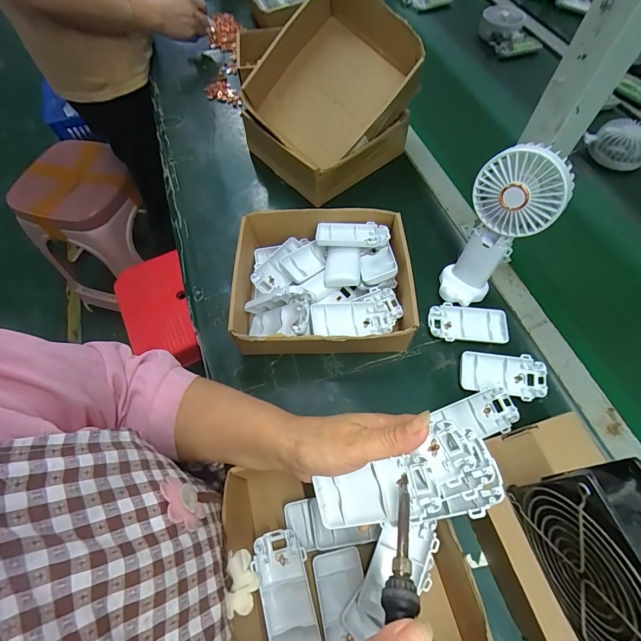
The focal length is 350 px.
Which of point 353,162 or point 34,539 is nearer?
point 34,539

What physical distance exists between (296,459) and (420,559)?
0.514 ft

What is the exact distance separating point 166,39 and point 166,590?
0.943 meters

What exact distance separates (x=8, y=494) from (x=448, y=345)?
416mm

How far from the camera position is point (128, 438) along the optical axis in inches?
9.67

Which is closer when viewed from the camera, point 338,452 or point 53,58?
point 338,452

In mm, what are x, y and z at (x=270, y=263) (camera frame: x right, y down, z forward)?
(-66, -76, 469)

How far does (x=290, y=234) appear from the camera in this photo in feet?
1.609

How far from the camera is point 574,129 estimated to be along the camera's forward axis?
0.332 metres

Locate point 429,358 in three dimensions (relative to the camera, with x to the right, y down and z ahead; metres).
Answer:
(0.136, 0.047, 0.437)

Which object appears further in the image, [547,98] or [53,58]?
[53,58]

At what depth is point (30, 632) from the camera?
0.150 meters

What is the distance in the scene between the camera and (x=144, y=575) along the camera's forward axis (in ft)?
0.652

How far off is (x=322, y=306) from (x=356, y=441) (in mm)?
188

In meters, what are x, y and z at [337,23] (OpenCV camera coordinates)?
(0.026, -0.473, 0.559)

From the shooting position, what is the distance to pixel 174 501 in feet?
0.768

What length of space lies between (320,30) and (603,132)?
48.4cm

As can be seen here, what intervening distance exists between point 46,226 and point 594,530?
49.26 inches

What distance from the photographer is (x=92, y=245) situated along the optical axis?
0.993 meters

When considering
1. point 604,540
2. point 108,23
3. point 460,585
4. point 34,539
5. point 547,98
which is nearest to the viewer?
point 34,539

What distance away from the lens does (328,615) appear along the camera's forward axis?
320 mm

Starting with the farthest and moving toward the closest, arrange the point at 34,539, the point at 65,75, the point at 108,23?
the point at 65,75, the point at 108,23, the point at 34,539

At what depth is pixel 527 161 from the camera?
33.3 centimetres
